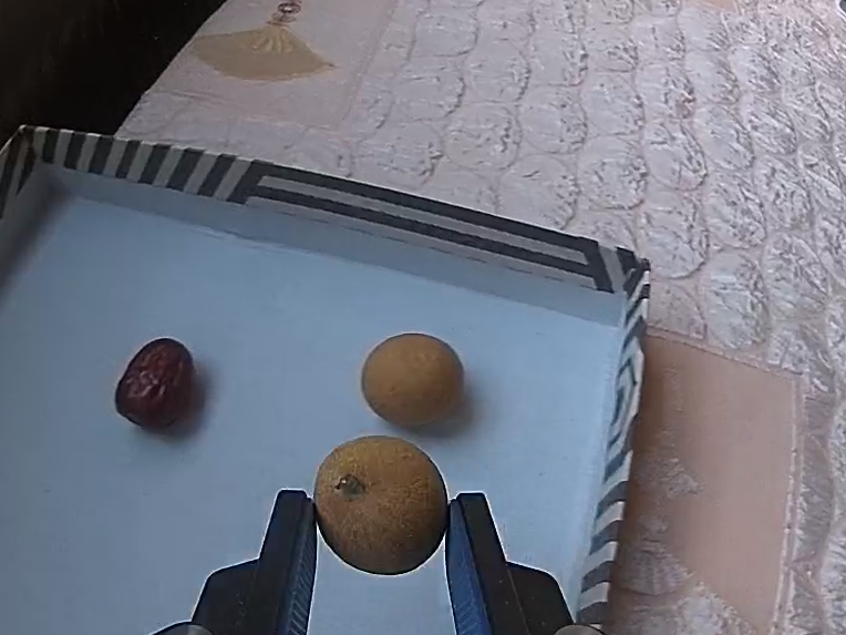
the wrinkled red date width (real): 0.8 inches
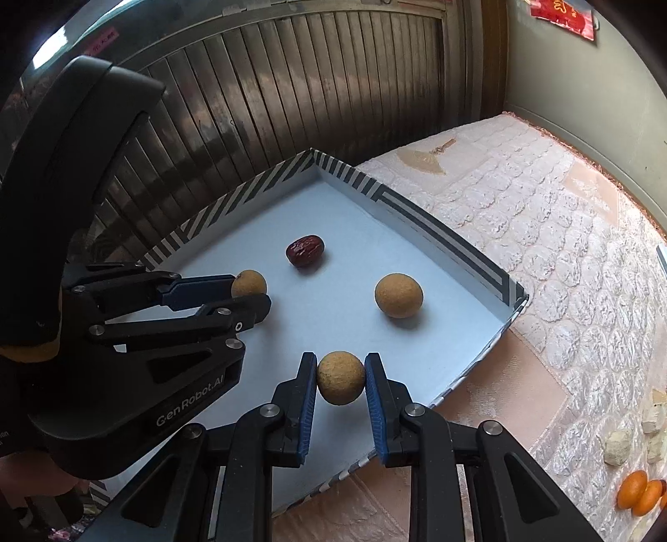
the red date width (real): 1.1 inches
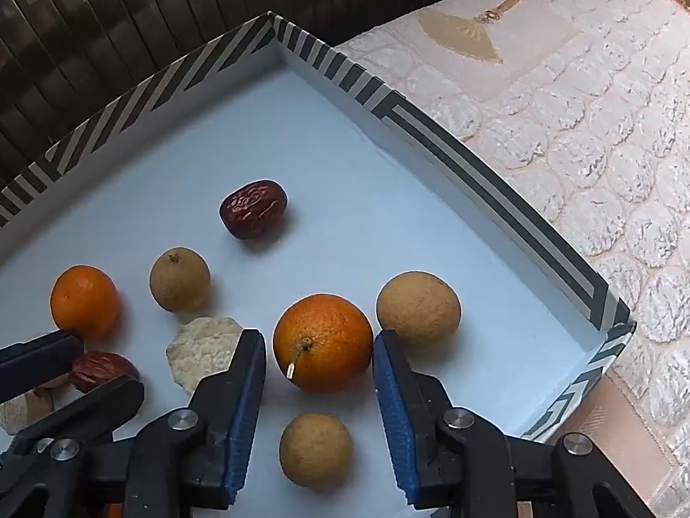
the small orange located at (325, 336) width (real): 1.2 inches
